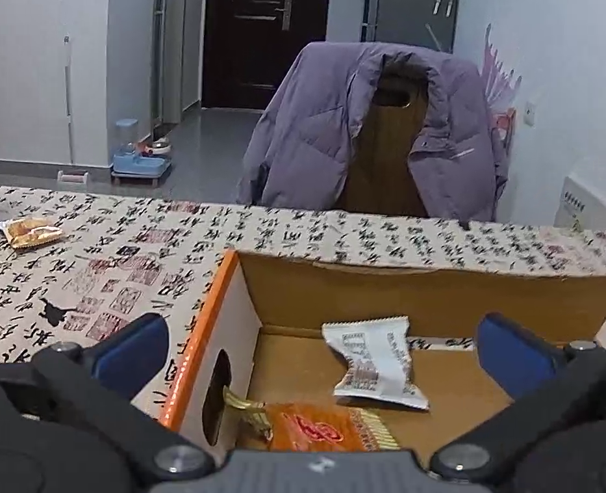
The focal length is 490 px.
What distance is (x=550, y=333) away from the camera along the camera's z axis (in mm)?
363

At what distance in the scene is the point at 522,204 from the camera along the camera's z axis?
69.25 inches

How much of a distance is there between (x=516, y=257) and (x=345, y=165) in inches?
24.68

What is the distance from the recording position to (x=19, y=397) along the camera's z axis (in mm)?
83

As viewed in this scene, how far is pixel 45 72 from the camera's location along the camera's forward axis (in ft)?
7.636

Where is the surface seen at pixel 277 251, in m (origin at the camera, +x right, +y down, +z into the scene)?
(-0.027, 0.005, 0.499)

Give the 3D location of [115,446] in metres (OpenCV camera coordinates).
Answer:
(-0.028, 0.031, 0.065)

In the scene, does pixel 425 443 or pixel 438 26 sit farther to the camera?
pixel 438 26

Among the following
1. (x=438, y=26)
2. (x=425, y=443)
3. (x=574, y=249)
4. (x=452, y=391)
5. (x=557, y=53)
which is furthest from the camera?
(x=438, y=26)

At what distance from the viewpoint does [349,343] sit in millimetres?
337

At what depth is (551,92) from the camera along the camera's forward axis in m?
1.524

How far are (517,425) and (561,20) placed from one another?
1797 mm

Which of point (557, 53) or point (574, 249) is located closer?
point (574, 249)

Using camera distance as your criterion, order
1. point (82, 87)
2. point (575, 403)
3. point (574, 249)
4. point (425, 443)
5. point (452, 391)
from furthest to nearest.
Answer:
point (82, 87) > point (574, 249) > point (452, 391) > point (425, 443) > point (575, 403)

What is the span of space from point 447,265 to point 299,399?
254 millimetres

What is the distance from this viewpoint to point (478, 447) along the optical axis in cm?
6.4

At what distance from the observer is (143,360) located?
0.122 metres

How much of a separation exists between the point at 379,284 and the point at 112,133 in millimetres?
2592

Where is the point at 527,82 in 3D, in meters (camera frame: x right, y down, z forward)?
(0.895, -0.639, 1.716)

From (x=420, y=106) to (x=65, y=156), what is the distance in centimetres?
221.3

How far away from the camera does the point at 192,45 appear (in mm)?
4064

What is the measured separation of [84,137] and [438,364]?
2.633 m

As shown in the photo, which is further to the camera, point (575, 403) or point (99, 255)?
point (99, 255)
